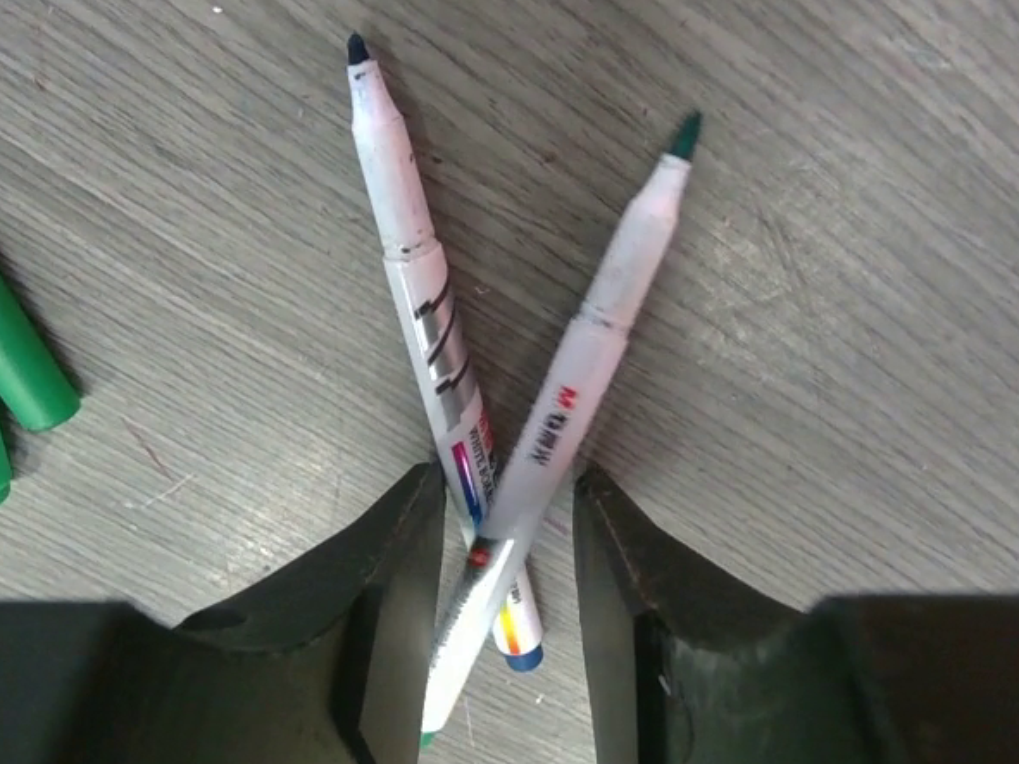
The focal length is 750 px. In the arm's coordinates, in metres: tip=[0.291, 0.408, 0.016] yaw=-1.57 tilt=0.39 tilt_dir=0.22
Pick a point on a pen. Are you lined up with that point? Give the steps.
Pen: pixel (595, 337)
Going straight down, the gripper lands at: (503, 479)
Gap right in the image: about 0.017 m
Gap up in the image: about 0.035 m
Image right, in the arm's axes = (cos(yaw), sin(yaw)) = (cos(-1.57), sin(-1.57)) = (0.001, -1.000)
Image up, in the arm's axes = (-sin(yaw), cos(yaw)) = (1.000, 0.001)
Move = gap right * image right + gap up * image up = 0.017 * (0.001, -1.000) + 0.035 * (1.000, 0.001) = (0.035, -0.017) m
Goal = tip + move = (0.291, 0.408) + (0.035, -0.017) = (0.326, 0.391) m
Distance to move = sqrt(0.035^2 + (-0.017)^2) = 0.039 m
Lined up (within 0.02 m)? 0.039 >= 0.02, so no
